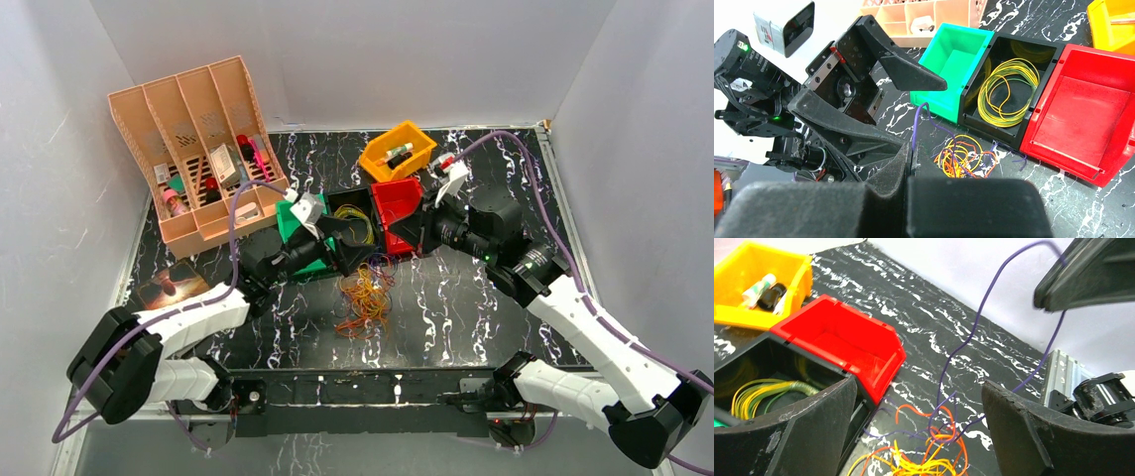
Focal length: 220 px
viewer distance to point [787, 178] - 23.9 inches.
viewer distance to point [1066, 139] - 14.1 inches.
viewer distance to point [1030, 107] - 12.9 inches.
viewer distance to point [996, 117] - 16.0 inches.
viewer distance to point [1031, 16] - 18.5 inches.
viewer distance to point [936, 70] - 19.4 inches.
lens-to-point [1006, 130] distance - 15.7 inches.
